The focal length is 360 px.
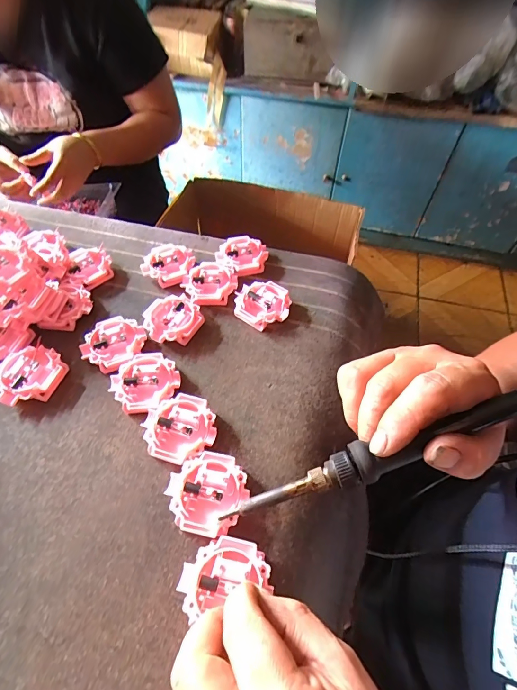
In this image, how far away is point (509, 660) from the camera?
230mm

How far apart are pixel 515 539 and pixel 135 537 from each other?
0.281 meters

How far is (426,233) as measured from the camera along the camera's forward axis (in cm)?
133.4

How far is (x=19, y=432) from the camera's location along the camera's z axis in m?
0.284

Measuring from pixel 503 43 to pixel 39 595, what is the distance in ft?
5.012

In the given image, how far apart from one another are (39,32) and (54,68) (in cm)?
5.2

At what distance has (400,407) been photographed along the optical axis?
0.188 meters

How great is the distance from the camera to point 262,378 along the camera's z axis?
0.312 meters

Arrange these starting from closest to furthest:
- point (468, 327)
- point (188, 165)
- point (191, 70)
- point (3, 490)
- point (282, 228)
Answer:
1. point (3, 490)
2. point (282, 228)
3. point (191, 70)
4. point (468, 327)
5. point (188, 165)

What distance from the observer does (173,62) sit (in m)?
1.123

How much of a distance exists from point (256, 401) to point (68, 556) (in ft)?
0.544

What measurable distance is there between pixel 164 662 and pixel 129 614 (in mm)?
33

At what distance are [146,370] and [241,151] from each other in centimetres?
117.4

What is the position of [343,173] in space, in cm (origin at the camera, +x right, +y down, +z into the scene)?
(29.1, -58.9, 123.7)

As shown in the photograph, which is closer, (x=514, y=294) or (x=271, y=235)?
(x=271, y=235)

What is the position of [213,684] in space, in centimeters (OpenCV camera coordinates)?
(-1.9, 14.8, 15.6)

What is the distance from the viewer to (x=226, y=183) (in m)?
0.812

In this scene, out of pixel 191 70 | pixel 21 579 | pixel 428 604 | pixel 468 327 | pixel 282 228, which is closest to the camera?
pixel 21 579

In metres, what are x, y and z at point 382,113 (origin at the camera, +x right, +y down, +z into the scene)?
(0.380, -0.708, 1.096)

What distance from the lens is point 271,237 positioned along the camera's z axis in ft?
2.928

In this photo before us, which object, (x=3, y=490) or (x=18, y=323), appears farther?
(x=18, y=323)

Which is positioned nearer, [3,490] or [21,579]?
[21,579]

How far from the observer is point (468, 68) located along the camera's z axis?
1013 mm
